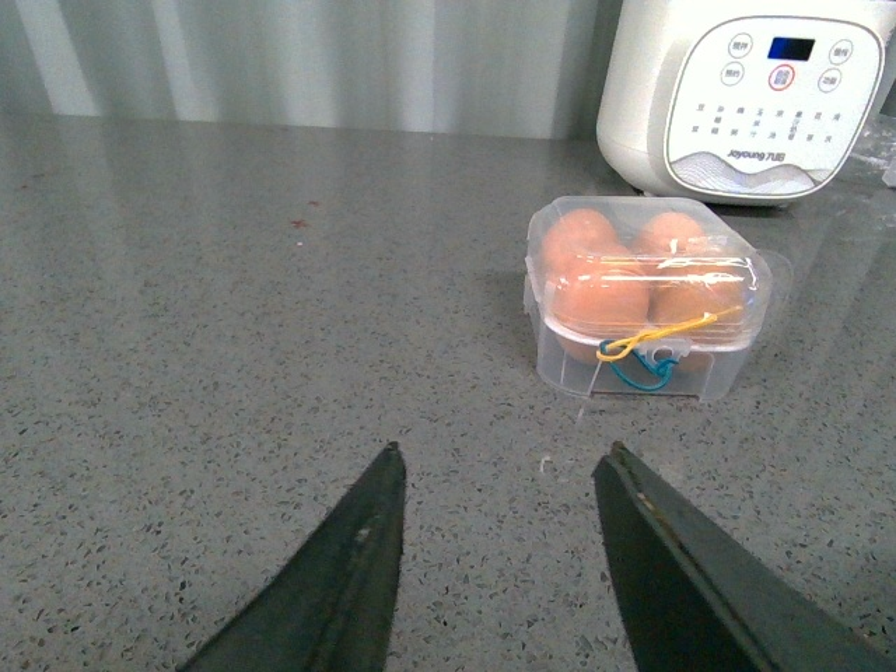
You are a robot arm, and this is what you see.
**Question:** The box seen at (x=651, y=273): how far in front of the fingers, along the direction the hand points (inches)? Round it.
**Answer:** 6 in or so.

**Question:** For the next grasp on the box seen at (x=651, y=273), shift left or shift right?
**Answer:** Right, no doubt.

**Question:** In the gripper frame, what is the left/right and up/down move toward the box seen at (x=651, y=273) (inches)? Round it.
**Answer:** Go 3 in right and 1 in down.

